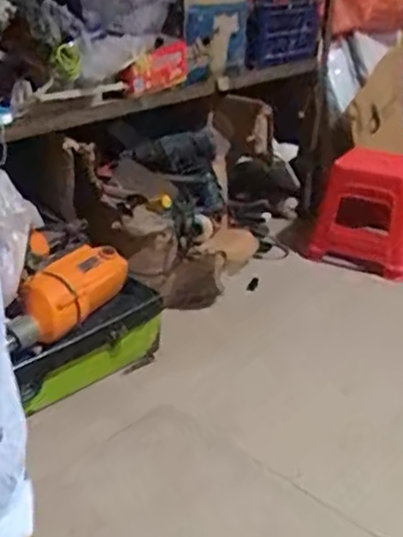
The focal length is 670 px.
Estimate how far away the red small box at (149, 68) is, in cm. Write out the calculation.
Endpoints: (119, 78), (186, 45)
Actual size ≈ 17.5 cm
Size in pixels = √((186 − 119)² + (78 − 45)²) = 75 px
Depth = focal length × actual size / size in pixels = 670 × 17.5 / 75 = 156.3 cm
